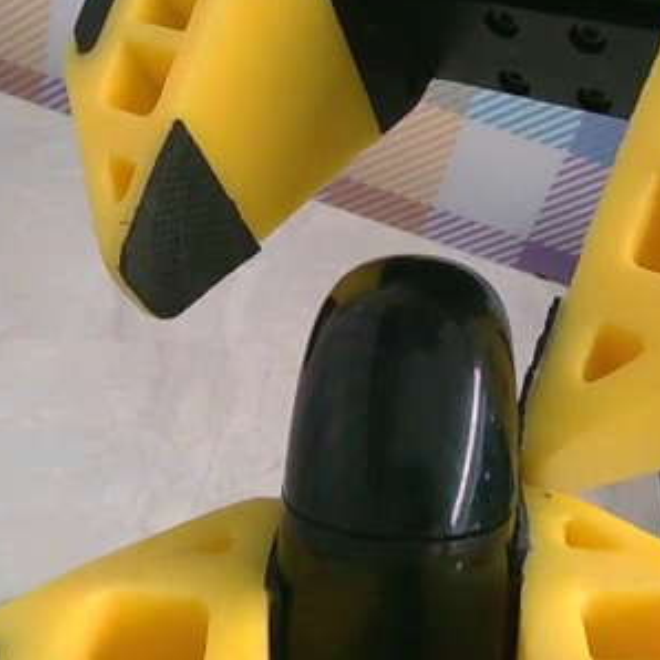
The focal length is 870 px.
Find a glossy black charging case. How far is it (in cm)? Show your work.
Position in the image: (399, 510)
Edge pixels: (282, 499), (519, 507)
Span in pixels = sqrt((519 - 282)^2 + (507 - 499)^2) = 237 px
True span ≈ 1.9 cm
Distance from the camera = focal length * true span / span in pixels = 870 * 1.9 / 237 = 7.0 cm
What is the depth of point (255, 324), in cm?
54.1
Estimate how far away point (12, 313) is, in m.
0.488
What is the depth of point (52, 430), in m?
0.431
